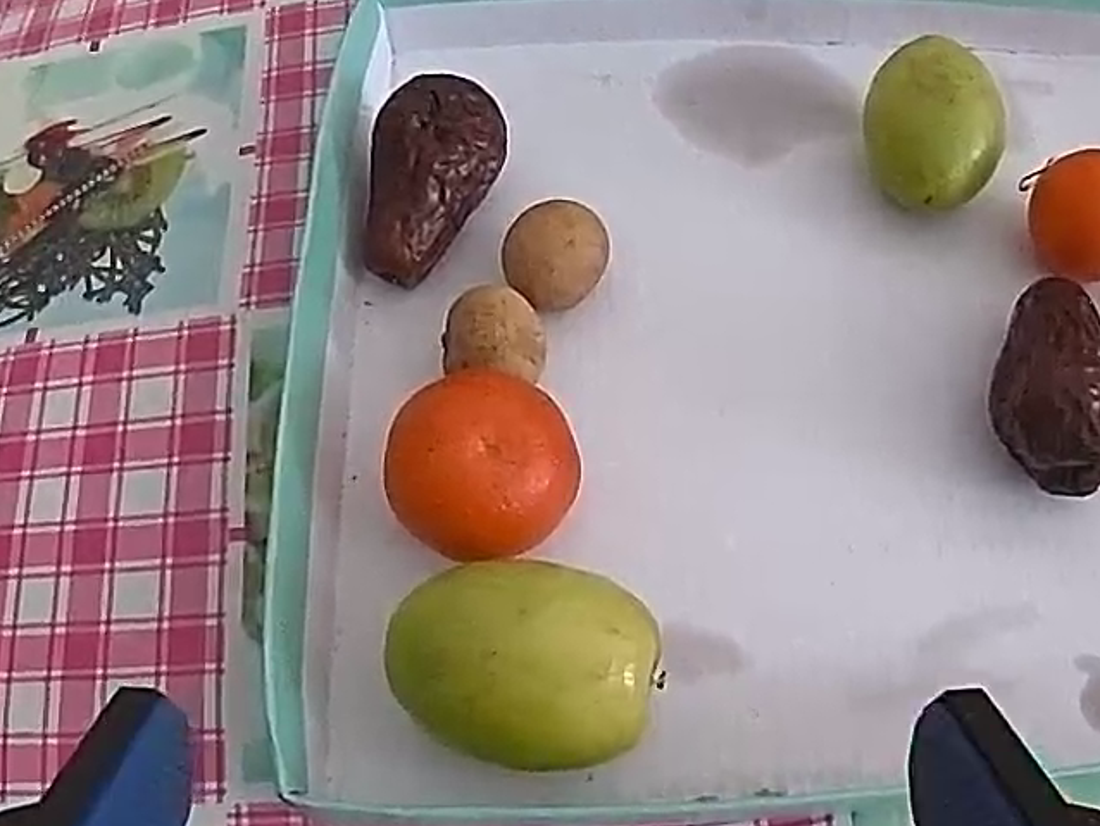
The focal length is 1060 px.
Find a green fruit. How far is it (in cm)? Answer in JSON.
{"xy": [525, 663], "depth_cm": 18.2}
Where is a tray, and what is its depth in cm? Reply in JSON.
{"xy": [773, 375], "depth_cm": 24.5}
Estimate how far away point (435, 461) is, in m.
0.203
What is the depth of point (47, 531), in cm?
23.4
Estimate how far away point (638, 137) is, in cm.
28.5
